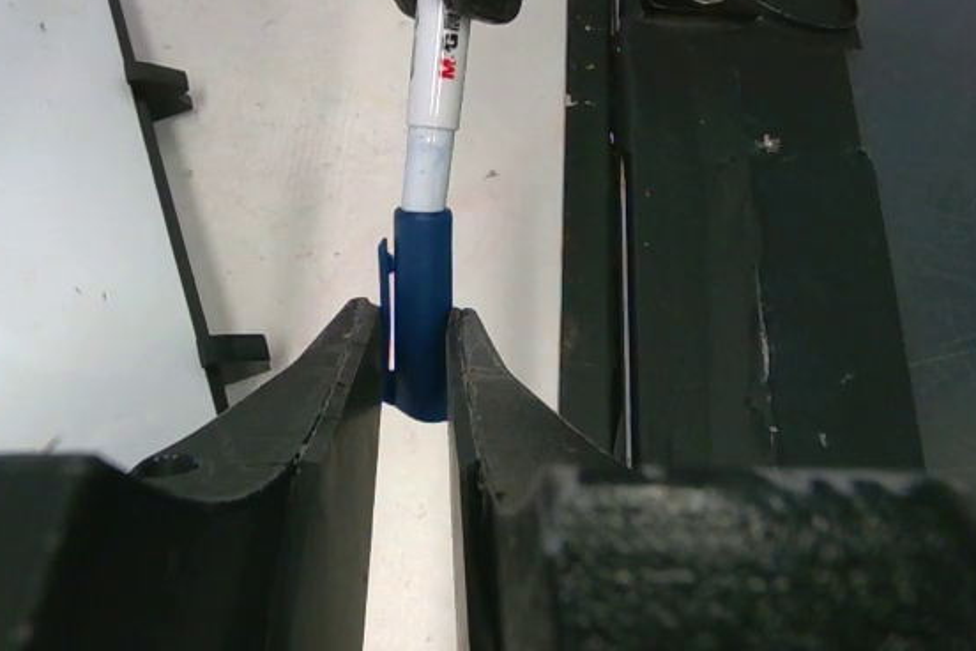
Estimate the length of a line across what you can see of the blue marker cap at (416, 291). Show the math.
Actual span ≈ 3.9 cm
Opposite edges: (416, 213), (416, 418)
Span in the image = 418 − 213 = 205 px
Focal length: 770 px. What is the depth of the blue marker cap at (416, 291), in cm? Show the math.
Distance from the camera = focal length × actual span / span in the image = 770 × 3.9 / 205 = 14.6 cm
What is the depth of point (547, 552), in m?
0.032
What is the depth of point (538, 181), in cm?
39.7
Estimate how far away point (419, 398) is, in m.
0.145
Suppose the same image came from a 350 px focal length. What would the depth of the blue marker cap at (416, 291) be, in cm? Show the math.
Distance from the camera = focal length × actual span / span in the image = 350 × 3.9 / 205 = 6.7 cm
